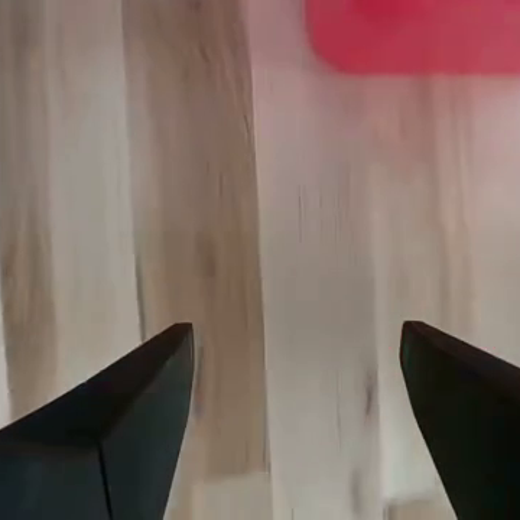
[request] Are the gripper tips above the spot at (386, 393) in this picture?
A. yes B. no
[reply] A. yes
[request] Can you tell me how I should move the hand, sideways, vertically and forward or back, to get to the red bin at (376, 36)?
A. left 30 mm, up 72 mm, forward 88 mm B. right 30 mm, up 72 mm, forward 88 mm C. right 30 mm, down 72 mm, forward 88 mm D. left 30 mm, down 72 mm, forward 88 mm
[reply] B. right 30 mm, up 72 mm, forward 88 mm
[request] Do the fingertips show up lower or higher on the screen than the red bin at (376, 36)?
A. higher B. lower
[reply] B. lower
